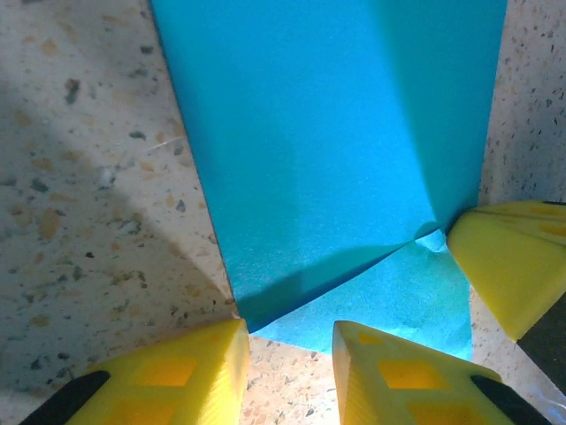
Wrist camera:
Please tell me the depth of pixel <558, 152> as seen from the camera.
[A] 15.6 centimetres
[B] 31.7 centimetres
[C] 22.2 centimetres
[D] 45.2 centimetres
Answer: A
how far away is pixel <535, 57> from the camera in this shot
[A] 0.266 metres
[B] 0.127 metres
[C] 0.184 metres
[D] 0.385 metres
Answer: B
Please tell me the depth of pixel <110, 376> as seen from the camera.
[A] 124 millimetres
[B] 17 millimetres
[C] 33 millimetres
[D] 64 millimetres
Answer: D
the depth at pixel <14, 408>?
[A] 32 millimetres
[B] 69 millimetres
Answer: B
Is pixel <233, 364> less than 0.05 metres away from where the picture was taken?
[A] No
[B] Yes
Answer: A
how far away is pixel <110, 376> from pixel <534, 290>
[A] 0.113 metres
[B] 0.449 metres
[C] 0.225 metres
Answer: A
